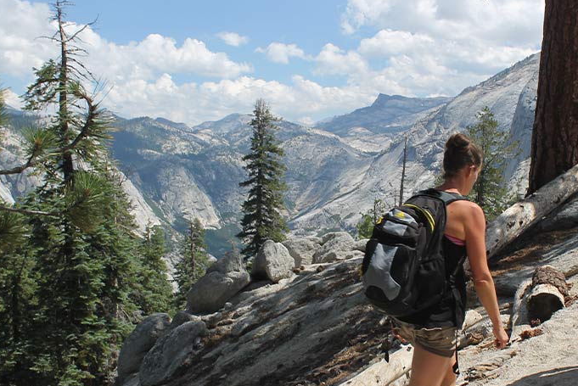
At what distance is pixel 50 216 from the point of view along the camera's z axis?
6122mm

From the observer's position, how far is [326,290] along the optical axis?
1100 centimetres

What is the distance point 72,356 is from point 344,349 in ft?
57.1

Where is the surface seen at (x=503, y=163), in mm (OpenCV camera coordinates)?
(12242, -1693, 33584)

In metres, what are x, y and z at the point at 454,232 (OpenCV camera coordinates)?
(0.92, 0.22, 3.31)

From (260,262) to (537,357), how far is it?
10.6m

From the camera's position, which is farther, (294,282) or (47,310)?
(47,310)

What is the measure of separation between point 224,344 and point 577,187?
6.78m

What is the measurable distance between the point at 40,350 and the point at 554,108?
20.3m

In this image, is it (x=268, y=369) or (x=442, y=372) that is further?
(x=268, y=369)

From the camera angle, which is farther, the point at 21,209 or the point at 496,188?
the point at 496,188

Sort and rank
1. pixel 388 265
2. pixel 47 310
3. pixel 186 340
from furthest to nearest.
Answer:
pixel 47 310 → pixel 186 340 → pixel 388 265

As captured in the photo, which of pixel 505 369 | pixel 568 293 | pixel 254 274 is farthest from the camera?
pixel 254 274

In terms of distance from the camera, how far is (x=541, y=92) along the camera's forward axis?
9.61 metres

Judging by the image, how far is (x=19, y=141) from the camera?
20.2ft

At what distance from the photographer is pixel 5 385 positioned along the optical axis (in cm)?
2448

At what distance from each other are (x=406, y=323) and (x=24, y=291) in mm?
24367

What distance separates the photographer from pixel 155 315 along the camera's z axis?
15.2 m

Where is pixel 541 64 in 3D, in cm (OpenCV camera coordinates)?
(409, -208, 953)

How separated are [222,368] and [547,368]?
6.20 meters

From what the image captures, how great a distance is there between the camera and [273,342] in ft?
32.8

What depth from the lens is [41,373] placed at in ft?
74.3

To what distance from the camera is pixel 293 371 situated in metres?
8.25
